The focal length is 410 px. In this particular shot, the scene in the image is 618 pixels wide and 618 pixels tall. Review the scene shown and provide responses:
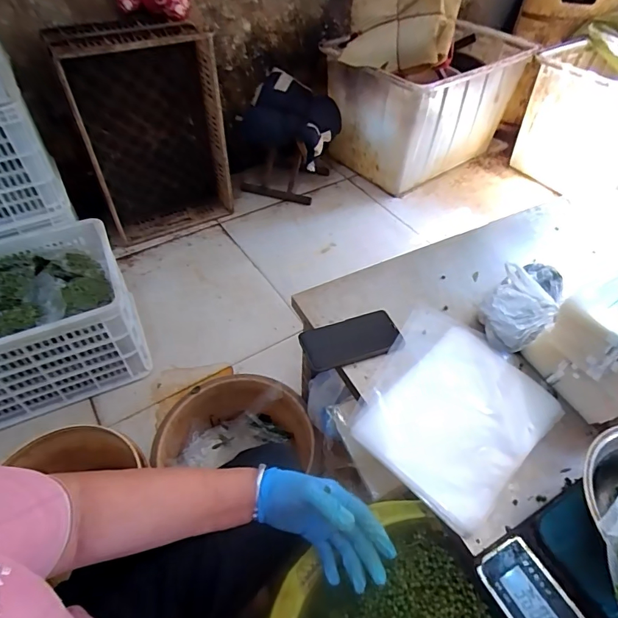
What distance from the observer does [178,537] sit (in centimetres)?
44.0

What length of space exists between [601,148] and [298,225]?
119.7 centimetres

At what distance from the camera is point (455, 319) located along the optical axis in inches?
27.45

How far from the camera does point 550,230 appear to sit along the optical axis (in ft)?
2.866

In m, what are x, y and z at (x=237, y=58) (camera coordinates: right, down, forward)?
(-0.237, -0.834, 1.382)

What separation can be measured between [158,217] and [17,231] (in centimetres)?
48.3

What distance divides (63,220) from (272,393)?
72.3 cm

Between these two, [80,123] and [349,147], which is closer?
[80,123]

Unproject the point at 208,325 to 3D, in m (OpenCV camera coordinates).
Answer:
(-0.296, 0.047, 1.219)

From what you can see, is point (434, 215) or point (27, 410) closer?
point (27, 410)

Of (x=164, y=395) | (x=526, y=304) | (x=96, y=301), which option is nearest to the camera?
(x=526, y=304)

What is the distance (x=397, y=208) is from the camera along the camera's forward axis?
166.2 cm

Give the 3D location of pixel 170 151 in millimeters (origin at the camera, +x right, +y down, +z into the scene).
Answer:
(-448, -511, 1345)

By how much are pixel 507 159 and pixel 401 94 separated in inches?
32.72

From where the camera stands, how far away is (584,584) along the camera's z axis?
0.405m

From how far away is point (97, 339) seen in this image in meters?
0.939

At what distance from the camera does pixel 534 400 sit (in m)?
0.590

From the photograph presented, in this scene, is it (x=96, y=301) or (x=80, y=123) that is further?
(x=80, y=123)

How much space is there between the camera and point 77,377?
0.996 m

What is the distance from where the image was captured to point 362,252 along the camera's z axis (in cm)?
147.5

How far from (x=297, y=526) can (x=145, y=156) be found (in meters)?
1.228

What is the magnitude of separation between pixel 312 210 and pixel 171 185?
50.9cm

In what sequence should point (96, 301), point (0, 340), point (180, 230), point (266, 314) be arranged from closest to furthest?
point (0, 340)
point (96, 301)
point (266, 314)
point (180, 230)
